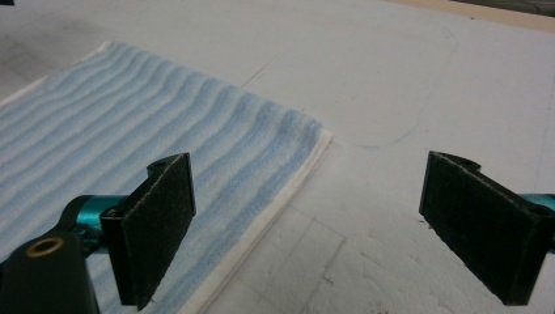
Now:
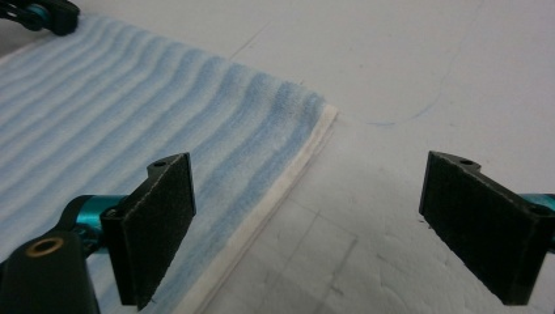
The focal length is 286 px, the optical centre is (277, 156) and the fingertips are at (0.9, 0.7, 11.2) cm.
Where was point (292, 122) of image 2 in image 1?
[295, 143]
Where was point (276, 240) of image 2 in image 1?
[279, 239]
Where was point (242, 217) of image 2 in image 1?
[252, 219]
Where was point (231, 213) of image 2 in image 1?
[242, 216]
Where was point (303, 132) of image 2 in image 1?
[303, 152]
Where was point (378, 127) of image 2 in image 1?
[366, 149]
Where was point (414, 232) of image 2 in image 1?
[392, 235]
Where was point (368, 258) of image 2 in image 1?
[354, 255]
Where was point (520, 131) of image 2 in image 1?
[482, 156]
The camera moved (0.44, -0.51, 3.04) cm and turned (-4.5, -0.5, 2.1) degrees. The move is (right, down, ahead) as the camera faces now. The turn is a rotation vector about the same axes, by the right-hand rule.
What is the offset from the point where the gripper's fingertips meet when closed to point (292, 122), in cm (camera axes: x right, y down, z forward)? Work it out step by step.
Same point in image 1: (295, 143)
Lens distortion: small
Without the rotation = (295, 143) rotated by (4.5, 0.5, -2.1) degrees = (297, 120)
Disparity in x = 297 - 292 = 5 px, too small to triangulate
Depth ≈ 16.3 cm
Right of the camera = (x - centre x) * depth / focal length = (292 - 277) * 16.3 / 286 = 0.9 cm
Down from the camera = (y - centre y) * depth / focal length = (122 - 156) * 16.3 / 286 = -1.9 cm
Offset = (right, down, depth) - fingertips = (0.9, -1.9, 16.3) - (0.9, 0.7, 11.2) = (0.0, -2.6, 5.1) cm
Between the fingers? no
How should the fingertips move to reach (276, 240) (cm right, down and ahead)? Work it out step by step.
Same point in image 1: (279, 239)
Lens distortion: small
Without the rotation = (279, 239) rotated by (4.5, 0.5, -2.1) degrees = (284, 215)
Disparity in y = 215 - 240 = -25 px
Pixels from centre = 215 - 156 = 59 px
Depth = (focal length * move down - pixels from centre * move ahead) / disparity = (286 * (-0.51) - 59 * 3.04) / (-25) = (-145.86 - 179.36) / (-25) = -325.22 / (-25) = 13.0 cm
Right of the camera = (x - centre x) * depth / focal length = (276 - 277) * 13.0 / 286 = 0.0 cm
Down from the camera = (y - centre y) * depth / focal length = (240 - 156) * 13.0 / 286 = 3.8 cm
Offset = (right, down, depth) - fingertips = (0.0, 3.8, 13.0) - (0.9, 0.7, 11.2) = (-0.9, 3.1, 1.8) cm
Between the fingers? no
